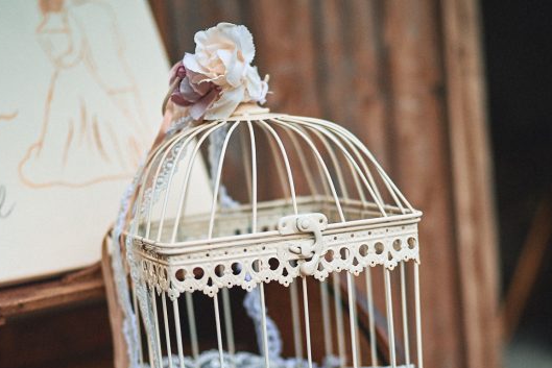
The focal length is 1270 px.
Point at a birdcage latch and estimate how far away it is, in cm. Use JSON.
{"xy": [306, 248], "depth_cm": 75.7}
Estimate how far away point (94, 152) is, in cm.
93.2
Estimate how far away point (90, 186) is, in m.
0.93
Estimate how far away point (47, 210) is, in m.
0.91
